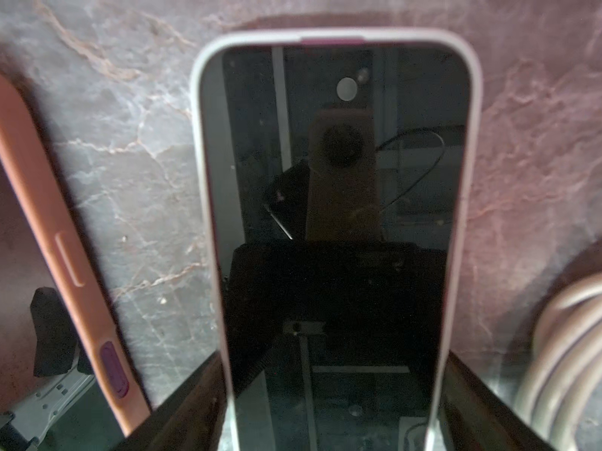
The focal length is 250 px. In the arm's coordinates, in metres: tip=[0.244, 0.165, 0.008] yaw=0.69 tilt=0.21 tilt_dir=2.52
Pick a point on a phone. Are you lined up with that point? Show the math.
Phone: pixel (292, 105)
Where the gripper would land: (328, 366)
Offset right in the image ≈ -0.010 m
Offset up in the image ≈ 0.085 m
Image right, in the arm's axes = (cos(yaw), sin(yaw)) = (cos(0.69), sin(0.69)) = (0.771, 0.637)
Image up, in the arm's axes = (-sin(yaw), cos(yaw)) = (-0.637, 0.771)
Move = offset right × image right + offset up × image up = -0.010 × (0.771, 0.637) + 0.085 × (-0.637, 0.771) = (-0.062, 0.059) m
Target = tip + move = (0.244, 0.165) + (-0.062, 0.059) = (0.182, 0.224) m
Distance to move = √((-0.062)² + 0.059²) = 0.086 m
Lined up (within 0.02 m)? 0.086 ≥ 0.02, so no
